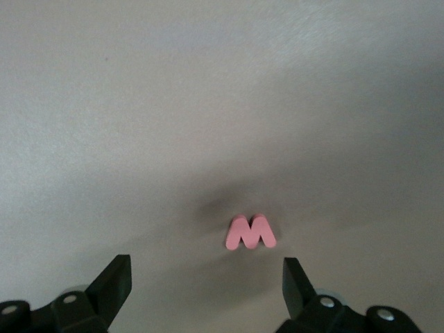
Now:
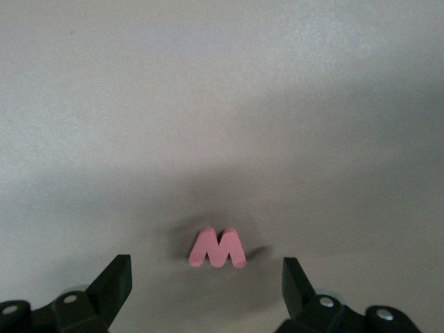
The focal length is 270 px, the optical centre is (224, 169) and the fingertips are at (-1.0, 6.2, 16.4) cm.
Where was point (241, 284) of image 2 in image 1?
[272, 261]
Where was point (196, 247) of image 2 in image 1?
[231, 233]
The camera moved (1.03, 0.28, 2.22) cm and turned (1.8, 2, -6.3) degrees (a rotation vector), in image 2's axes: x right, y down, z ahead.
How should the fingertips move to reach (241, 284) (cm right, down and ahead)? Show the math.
In image 1: (272, 261)
Lens distortion: small, but the point shifts too little to triangulate reliably
Estimated depth: about 17.9 cm
Right of the camera = (x - centre x) * depth / focal length = (241 - 224) * 17.9 / 270 = 1.1 cm
Down from the camera = (y - centre y) * depth / focal length = (284 - 169) * 17.9 / 270 = 7.6 cm
From the fingertips = (right, down, depth) - fingertips = (1.1, 7.6, 17.9) - (-1.0, 6.2, 16.4) = (2.1, 1.4, 1.5) cm
Between the fingers? maybe
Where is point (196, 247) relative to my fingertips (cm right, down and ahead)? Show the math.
In image 1: (231, 233)
Lens distortion: small
Corrected for the turn = (231, 233) rotated by (-1.8, -2, 6.3) degrees = (214, 242)
Disparity in x = 214 - 196 = 18 px
Pixels from centre = 214 - 224 = -10 px
Depth = (focal length * move right - pixels from centre * move ahead) / disparity = (270 * 1.03 - (-10) * 2.22) / 18 = (278.1 - (-22.2)) / 18 = 300.3 / 18 = 16.7 cm
Right of the camera = (x - centre x) * depth / focal length = (196 - 224) * 16.7 / 270 = -1.7 cm
Down from the camera = (y - centre y) * depth / focal length = (247 - 169) * 16.7 / 270 = 4.8 cm
From the fingertips = (right, down, depth) - fingertips = (-1.7, 4.8, 16.7) - (-1.0, 6.2, 16.4) = (-0.7, -1.4, 0.3) cm
Between the fingers? maybe
